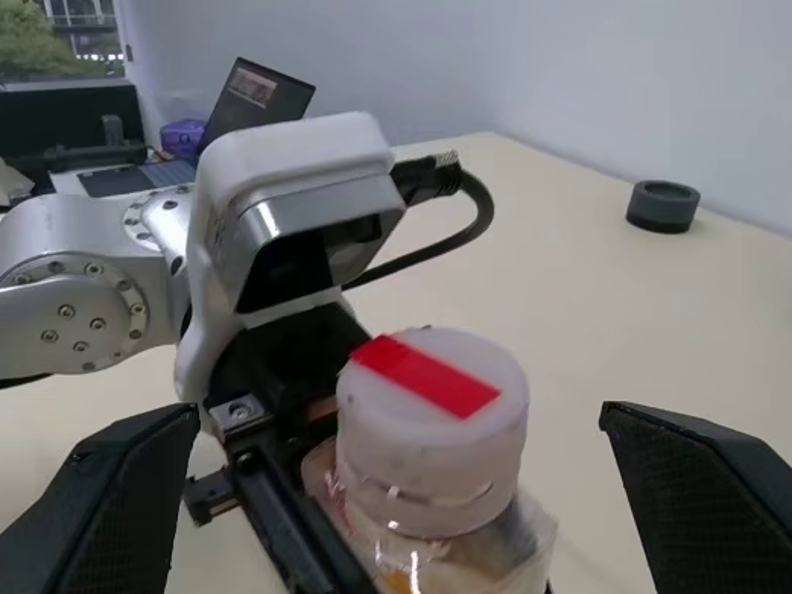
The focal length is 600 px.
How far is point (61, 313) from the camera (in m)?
0.21
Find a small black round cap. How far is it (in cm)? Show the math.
Location: (663, 205)
Edge pixels: (631, 198), (693, 216)
Size in the image = √((693 - 631)² + (216 - 198)²) = 65 px
Physical size ≈ 6.6 cm
Distance from the camera = focal length · physical size / size in the image = 600 · 6.6 / 65 = 60.9 cm
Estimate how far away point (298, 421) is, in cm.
16.4
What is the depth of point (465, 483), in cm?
11.4
